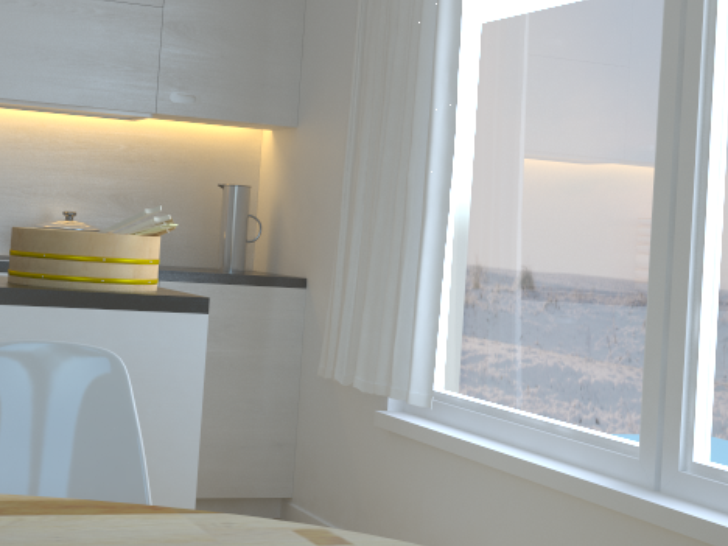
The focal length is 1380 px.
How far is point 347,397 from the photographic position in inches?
197

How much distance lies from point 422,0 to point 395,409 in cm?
137

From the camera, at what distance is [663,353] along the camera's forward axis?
3.51 m

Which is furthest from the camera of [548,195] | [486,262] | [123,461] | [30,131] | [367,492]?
[30,131]

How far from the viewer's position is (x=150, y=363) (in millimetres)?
3259

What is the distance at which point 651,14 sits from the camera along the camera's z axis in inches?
144

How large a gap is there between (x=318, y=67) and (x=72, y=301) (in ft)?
7.99

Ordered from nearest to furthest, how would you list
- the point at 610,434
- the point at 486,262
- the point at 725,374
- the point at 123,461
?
the point at 123,461, the point at 725,374, the point at 610,434, the point at 486,262

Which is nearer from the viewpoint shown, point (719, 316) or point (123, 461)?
point (123, 461)

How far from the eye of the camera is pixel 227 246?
5608 millimetres

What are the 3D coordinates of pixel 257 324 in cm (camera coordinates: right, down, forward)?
(-41, 20, 530)

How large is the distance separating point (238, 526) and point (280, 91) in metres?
3.83

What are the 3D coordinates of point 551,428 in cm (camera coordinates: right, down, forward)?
(52, 43, 396)

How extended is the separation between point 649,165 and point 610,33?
0.42 meters

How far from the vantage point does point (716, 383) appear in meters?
3.37

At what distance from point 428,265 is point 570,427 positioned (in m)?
0.73

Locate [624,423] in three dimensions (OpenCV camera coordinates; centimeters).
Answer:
(67, 39, 369)

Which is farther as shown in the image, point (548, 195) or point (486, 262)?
point (486, 262)

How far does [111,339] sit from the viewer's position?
3.21m

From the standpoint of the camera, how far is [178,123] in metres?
5.73

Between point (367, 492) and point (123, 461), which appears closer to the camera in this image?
point (123, 461)

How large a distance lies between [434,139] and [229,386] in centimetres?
145

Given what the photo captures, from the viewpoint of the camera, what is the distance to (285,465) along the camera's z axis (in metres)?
5.38
